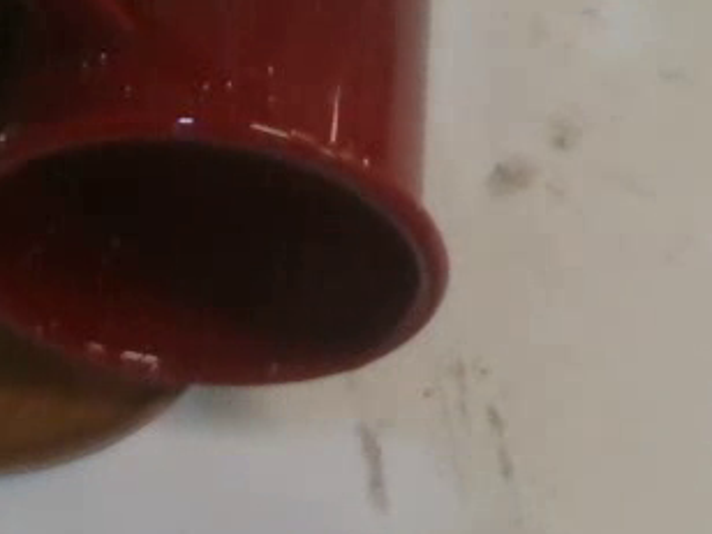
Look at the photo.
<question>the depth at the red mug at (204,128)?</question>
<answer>23.9 cm</answer>
